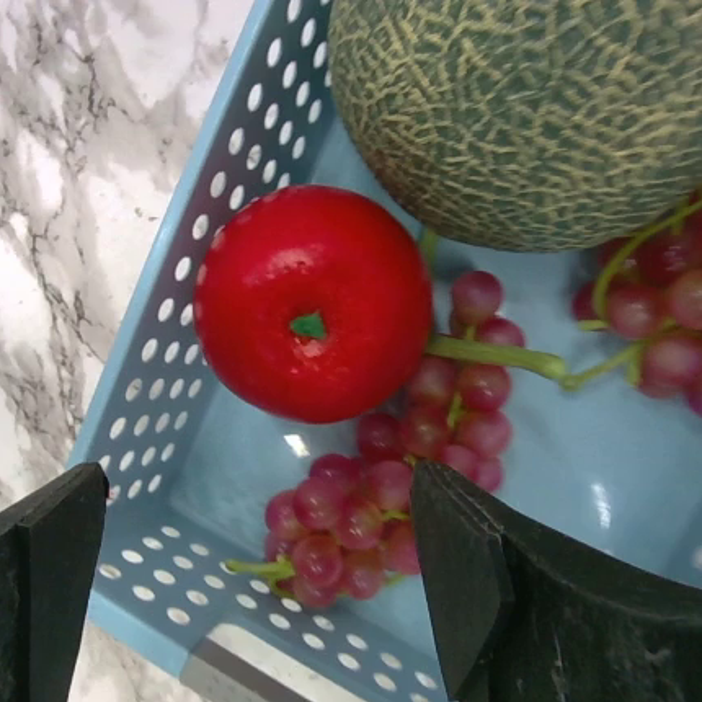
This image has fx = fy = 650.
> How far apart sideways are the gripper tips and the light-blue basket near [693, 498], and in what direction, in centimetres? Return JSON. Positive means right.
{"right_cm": 15.7}
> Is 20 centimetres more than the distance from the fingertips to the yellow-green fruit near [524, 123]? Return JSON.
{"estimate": true}
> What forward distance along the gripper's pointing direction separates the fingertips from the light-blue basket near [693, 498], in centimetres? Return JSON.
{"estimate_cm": 3.7}
